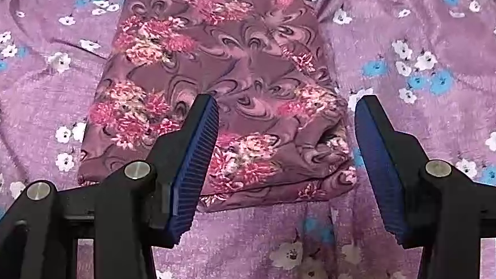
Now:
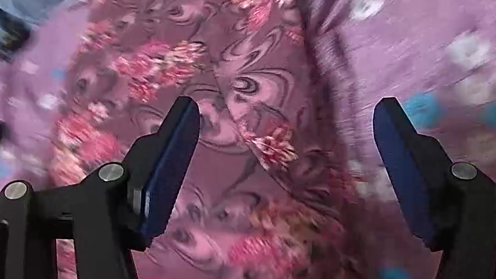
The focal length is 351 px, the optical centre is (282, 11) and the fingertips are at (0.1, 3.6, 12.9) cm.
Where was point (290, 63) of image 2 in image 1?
[311, 26]
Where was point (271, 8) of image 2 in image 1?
out of view
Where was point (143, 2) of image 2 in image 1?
out of view
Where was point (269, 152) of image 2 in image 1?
[300, 64]
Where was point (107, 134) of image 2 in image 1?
[185, 36]
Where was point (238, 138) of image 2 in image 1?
[282, 54]
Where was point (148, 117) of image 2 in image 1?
[219, 33]
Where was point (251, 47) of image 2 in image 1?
[283, 14]
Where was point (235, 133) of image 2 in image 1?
[280, 51]
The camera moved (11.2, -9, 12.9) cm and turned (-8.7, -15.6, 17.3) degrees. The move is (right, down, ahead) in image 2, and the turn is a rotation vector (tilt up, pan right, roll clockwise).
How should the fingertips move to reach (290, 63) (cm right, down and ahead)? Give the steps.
Same point in image 1: (311, 26)
Lens distortion: small
Corrected for the turn = (311, 26) rotated by (8.7, 15.6, -17.3) degrees = (406, -53)
Disparity in x = 406 - 290 = 116 px
Pixels from centre = 406 - 282 = 124 px
Depth = (focal length · move right - pixels from centre · move ahead) / disparity = (351 · 11.2 - 124 · 12.9) / 116 = (3931.2 - 1599.6) / 116 = 2331.6 / 116 = 20.1 cm
Right of the camera = (x - centre x) · depth / focal length = (290 - 282) · 20.1 / 351 = 0.5 cm
Down from the camera = (y - centre y) · depth / focal length = (63 - 11) · 20.1 / 351 = 3.0 cm
Offset = (right, down, depth) - fingertips = (0.5, 3.0, 20.1) - (0.1, 3.6, 12.9) = (0.4, -0.6, 7.2) cm
Between the fingers? no
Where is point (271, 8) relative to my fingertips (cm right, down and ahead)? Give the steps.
Same point in image 1: out of view, so can't triangulate
Depth by eye ≈ 23.9 cm
Right of the camera = (x - centre x) · depth / focal length = (271 - 282) · 23.9 / 351 = -0.7 cm
Down from the camera = (y - centre y) · depth / focal length = (8 - 11) · 23.9 / 351 = -0.2 cm
Offset = (right, down, depth) - fingertips = (-0.7, -0.2, 23.9) - (0.1, 3.6, 12.9) = (-0.8, -3.8, 11.0) cm
Between the fingers? no
